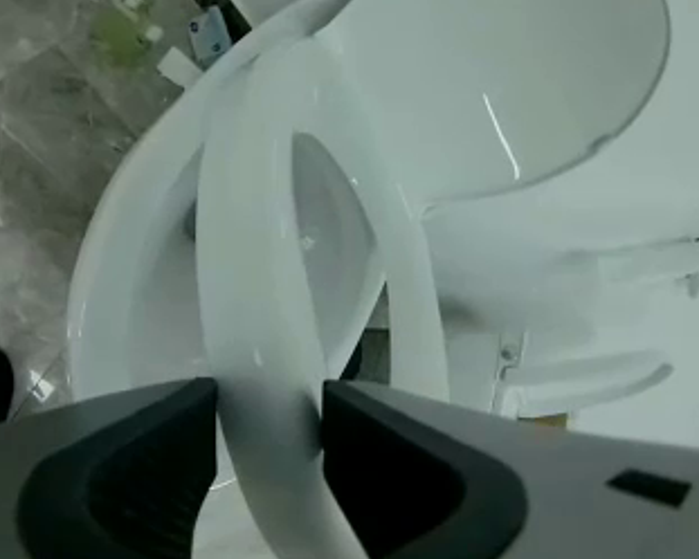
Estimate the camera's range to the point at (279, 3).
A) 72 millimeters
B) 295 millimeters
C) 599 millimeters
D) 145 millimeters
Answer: C)
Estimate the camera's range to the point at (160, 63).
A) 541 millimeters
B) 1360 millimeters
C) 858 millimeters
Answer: A)
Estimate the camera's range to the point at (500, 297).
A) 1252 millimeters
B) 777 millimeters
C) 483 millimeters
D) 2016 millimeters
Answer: A)
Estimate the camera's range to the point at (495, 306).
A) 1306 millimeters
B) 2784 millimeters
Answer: A)
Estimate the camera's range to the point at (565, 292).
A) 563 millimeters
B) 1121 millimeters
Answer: B)
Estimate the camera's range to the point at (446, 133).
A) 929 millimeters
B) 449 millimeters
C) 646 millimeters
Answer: B)
